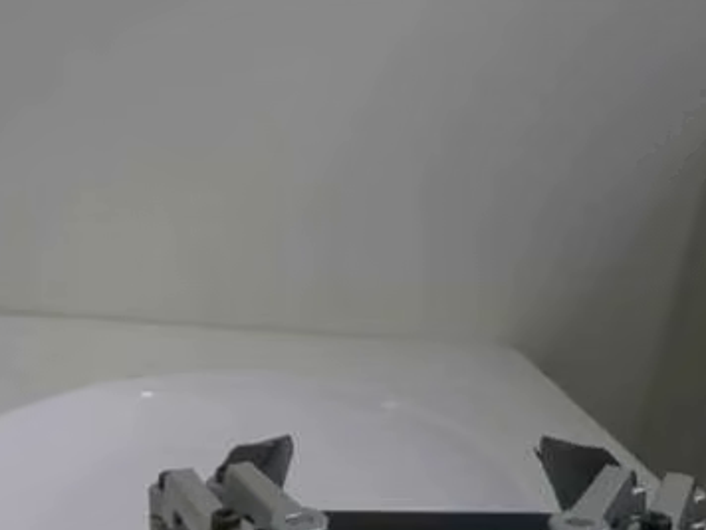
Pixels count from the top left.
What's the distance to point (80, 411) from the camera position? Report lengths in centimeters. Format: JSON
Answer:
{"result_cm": 41.6}
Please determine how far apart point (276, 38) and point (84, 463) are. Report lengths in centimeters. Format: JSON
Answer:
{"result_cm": 42.7}
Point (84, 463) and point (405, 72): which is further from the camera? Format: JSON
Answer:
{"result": "point (405, 72)"}
